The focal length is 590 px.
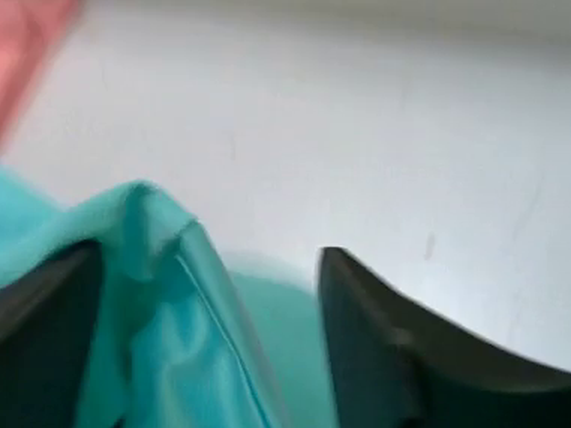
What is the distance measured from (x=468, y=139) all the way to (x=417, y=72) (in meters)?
0.090

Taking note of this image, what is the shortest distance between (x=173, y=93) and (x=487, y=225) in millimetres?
344

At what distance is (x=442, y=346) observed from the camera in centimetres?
8.8

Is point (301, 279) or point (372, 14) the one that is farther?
point (372, 14)

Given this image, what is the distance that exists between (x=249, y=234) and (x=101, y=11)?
37.0 centimetres

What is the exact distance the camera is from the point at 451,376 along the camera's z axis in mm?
72

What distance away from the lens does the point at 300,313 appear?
49.8 cm

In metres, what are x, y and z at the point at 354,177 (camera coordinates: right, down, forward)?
(0.063, -0.034, 0.548)

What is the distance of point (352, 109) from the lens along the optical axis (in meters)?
0.580

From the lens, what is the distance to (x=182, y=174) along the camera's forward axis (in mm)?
581

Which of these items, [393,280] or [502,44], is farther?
[502,44]

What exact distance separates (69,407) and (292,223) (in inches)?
16.48

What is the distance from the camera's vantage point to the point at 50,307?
10.8 centimetres

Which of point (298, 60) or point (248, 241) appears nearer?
point (248, 241)

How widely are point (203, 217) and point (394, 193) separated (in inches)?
7.03

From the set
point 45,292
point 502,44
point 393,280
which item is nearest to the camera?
point 45,292

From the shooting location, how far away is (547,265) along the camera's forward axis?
48.6cm

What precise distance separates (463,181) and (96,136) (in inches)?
14.80

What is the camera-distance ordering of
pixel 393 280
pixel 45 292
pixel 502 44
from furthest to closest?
pixel 502 44 → pixel 393 280 → pixel 45 292

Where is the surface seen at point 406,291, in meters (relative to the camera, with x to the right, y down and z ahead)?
(0.099, 0.063, 0.495)

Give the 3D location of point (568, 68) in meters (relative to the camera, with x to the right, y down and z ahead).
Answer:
(0.262, -0.136, 0.562)

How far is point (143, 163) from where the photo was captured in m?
0.594

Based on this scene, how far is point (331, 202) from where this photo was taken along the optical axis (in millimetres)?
540
